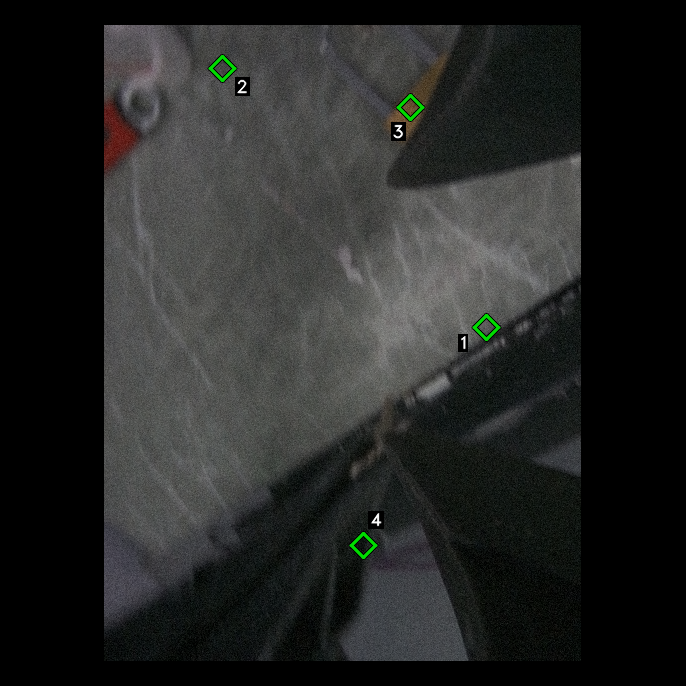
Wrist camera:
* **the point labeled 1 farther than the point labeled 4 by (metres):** 0.154
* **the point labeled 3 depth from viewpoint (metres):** 0.260
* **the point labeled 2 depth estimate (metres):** 0.282
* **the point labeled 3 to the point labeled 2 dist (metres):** 0.137
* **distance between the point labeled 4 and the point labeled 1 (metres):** 0.211
